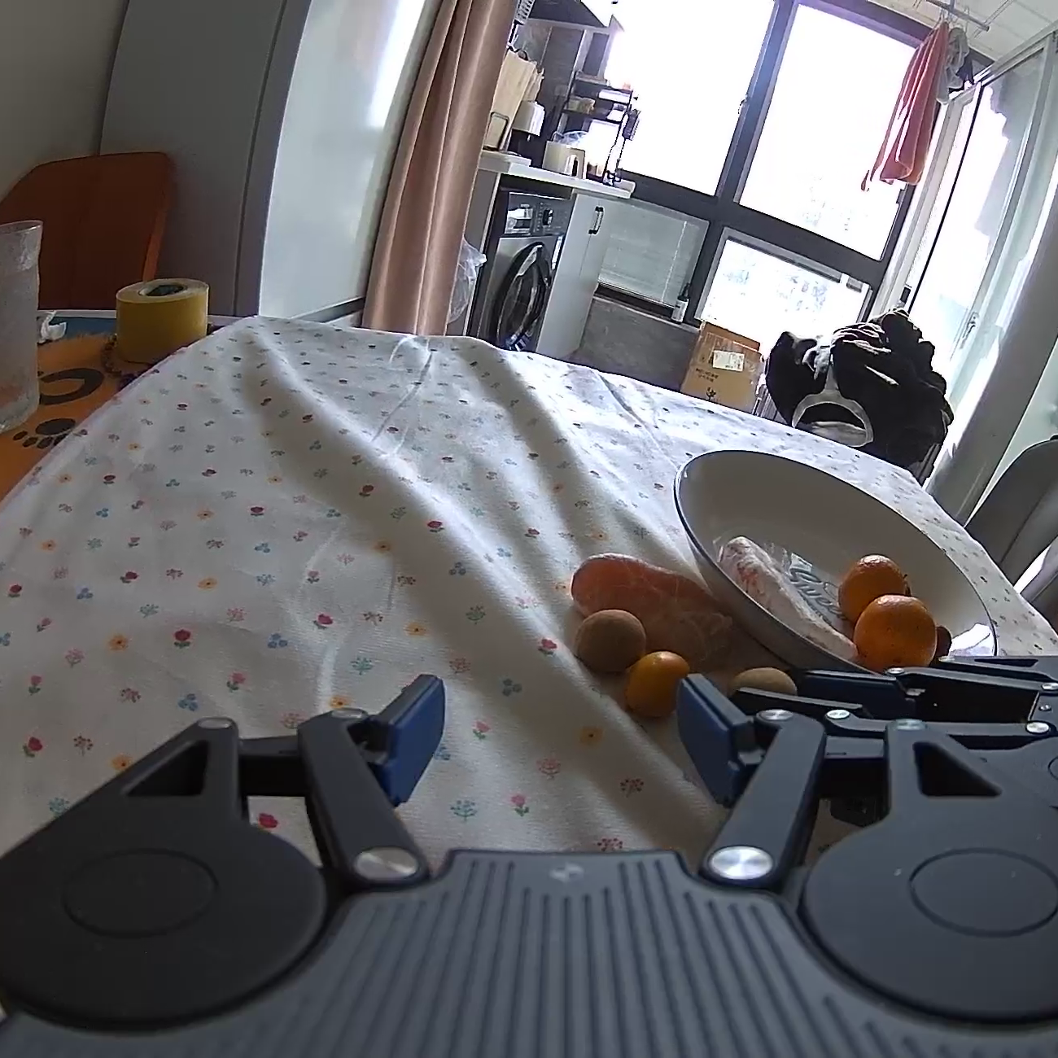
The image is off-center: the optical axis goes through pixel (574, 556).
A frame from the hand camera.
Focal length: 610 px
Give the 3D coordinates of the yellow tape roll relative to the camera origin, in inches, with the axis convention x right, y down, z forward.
-11.8, -6.7, 14.0

